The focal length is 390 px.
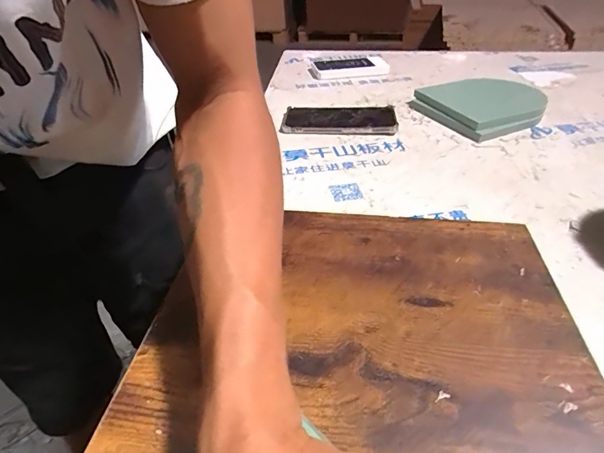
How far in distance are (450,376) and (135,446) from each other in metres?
0.207

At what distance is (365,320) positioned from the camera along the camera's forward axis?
0.302 m

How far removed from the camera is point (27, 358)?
50.8cm

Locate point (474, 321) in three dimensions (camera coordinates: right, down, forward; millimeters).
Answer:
(135, 75, 301)

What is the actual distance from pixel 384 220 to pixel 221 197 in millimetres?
202

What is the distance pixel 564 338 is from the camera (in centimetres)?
28.4

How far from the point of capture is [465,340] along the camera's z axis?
0.938ft

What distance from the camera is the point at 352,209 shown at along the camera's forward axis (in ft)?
1.382

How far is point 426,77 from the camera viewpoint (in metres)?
0.729

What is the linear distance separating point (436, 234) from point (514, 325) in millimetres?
112

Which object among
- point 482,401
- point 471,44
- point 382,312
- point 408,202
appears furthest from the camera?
point 471,44

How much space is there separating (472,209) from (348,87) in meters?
0.389

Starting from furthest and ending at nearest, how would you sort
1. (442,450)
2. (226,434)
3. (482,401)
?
1. (482,401)
2. (442,450)
3. (226,434)

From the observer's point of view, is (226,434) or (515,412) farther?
(515,412)

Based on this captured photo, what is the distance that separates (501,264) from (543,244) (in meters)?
0.058

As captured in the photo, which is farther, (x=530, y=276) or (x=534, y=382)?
(x=530, y=276)

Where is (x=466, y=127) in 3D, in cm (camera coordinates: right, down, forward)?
(23.0, -13.8, 54.6)

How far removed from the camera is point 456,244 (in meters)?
0.371

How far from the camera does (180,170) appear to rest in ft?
0.894

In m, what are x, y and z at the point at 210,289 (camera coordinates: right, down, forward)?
(-0.052, 0.036, 0.222)

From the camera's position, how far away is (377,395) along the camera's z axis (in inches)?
9.97

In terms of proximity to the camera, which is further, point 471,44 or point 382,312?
point 471,44

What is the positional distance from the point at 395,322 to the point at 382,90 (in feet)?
1.682
